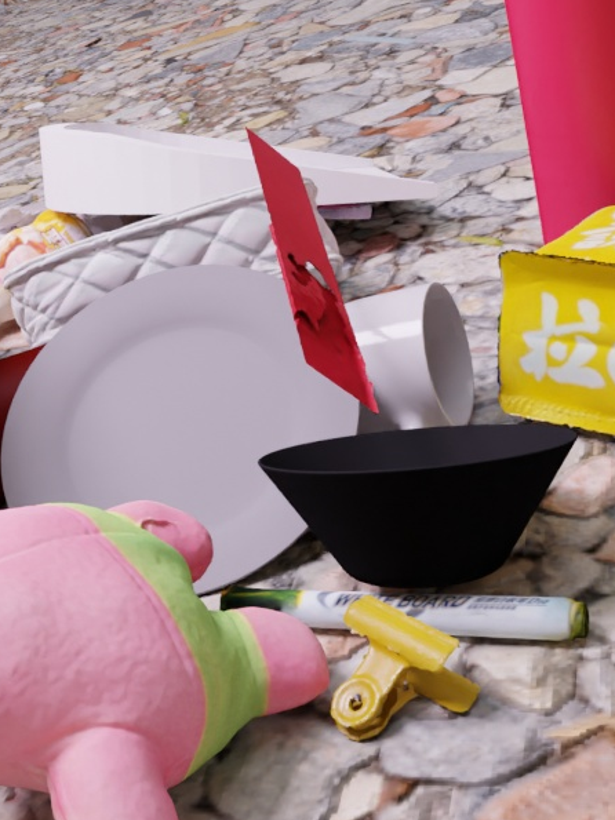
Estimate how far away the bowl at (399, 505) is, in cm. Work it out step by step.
Opposite edges: (260, 461), (577, 437)
True size ≈ 12.7 cm
Apparent size = √((577 - 260)² + (461 - 437)²) = 318 px
Focal length ≈ 1270 px
Distance = focal length × true size / apparent size = 1270 × 12.7 / 318 = 50.7 cm
